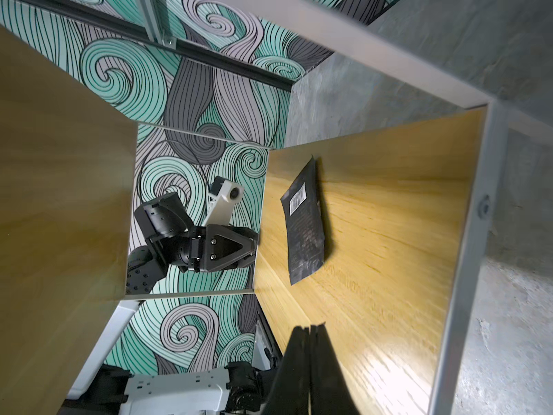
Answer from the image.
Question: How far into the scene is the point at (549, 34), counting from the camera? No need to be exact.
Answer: about 6 in

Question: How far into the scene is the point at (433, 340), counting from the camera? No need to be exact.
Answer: about 4 in

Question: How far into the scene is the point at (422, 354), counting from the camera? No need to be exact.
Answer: about 4 in

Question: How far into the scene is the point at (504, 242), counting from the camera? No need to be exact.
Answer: about 7 in

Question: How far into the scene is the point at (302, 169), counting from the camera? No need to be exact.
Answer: about 9 in

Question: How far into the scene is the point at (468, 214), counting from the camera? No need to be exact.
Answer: about 3 in

